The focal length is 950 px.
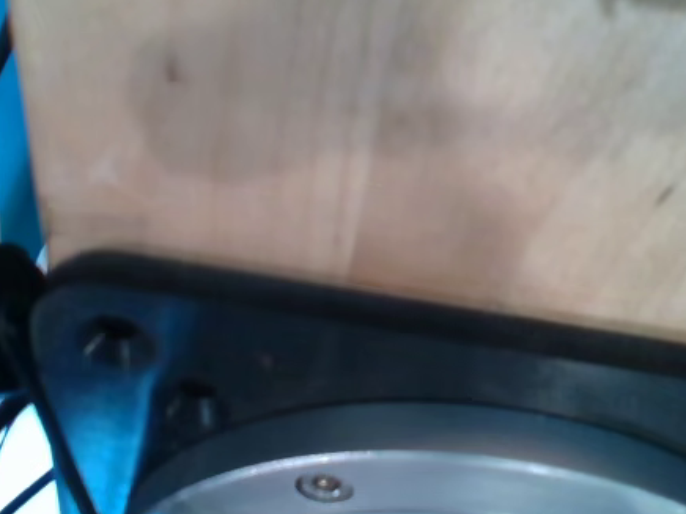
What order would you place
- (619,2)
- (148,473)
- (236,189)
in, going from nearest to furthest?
(619,2) → (236,189) → (148,473)

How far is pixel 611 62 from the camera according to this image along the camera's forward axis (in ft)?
0.358

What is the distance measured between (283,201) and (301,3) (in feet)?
0.097

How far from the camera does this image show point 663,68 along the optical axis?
0.357 ft

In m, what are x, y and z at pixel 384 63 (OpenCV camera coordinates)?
(0.005, -0.022, 0.112)

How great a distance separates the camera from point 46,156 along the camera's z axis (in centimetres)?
12.6

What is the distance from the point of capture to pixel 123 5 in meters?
0.109

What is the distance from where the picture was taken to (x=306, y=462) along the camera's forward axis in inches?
5.48

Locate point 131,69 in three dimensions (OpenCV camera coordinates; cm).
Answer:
(-2.6, -2.3, 11.5)

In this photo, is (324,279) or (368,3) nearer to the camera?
(368,3)

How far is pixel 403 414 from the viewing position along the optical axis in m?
0.134

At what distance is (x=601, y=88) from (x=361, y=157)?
29 millimetres

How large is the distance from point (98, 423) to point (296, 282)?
0.048m

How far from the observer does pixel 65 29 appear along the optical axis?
0.368 ft

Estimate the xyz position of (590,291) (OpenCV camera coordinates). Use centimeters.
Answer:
(3.4, 0.5, 13.5)

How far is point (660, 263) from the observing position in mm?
130

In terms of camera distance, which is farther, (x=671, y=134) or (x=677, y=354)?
(x=677, y=354)

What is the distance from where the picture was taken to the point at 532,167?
0.120 m

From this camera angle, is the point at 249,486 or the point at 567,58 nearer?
the point at 567,58

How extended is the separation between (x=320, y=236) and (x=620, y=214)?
1.53 inches

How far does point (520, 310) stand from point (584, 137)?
1.23 inches

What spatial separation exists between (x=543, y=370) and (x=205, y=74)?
0.208 ft

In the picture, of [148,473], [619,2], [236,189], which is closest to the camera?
[619,2]
